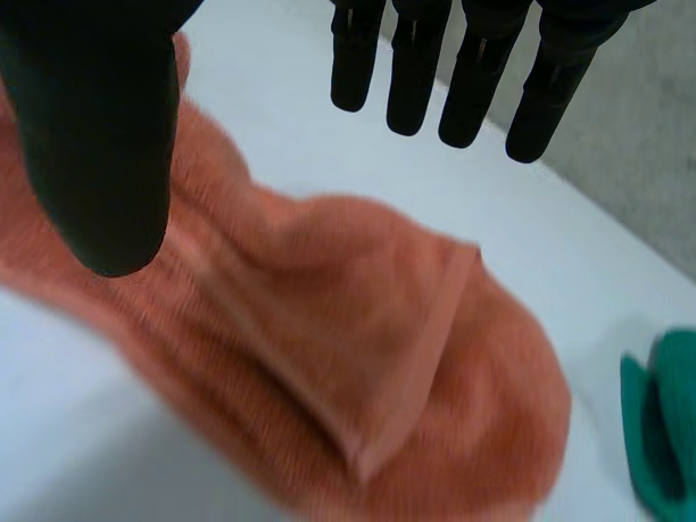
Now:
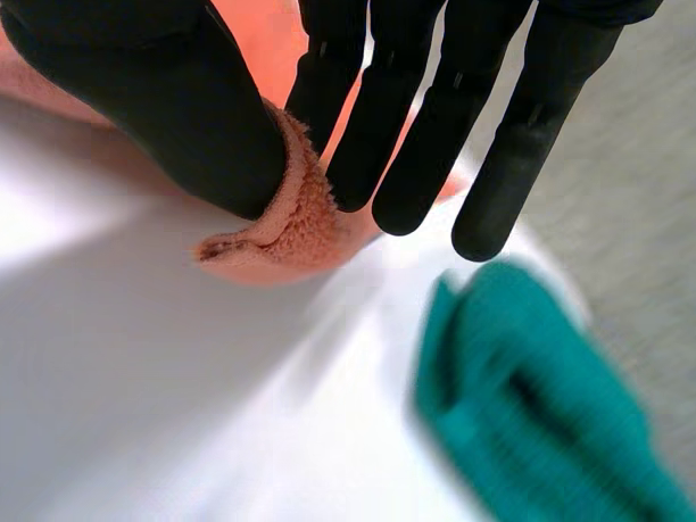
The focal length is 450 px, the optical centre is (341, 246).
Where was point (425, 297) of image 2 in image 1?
[617, 378]
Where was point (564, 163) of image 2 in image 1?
out of view
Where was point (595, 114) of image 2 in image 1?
out of view
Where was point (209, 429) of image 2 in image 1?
out of view
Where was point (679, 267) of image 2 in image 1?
out of view
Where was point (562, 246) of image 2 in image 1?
out of view
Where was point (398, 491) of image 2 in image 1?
out of view
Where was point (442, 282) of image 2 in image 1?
[628, 358]
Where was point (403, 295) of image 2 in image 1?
[598, 380]
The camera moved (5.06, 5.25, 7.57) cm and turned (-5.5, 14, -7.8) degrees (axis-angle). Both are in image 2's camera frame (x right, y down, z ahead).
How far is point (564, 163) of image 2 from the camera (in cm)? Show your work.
Match in image 1: out of view, so can't triangulate
Depth by eye ≈ 55.3 cm
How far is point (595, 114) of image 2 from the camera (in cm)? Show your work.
Match in image 1: out of view, so can't triangulate
Depth by eye ≈ 52.1 cm
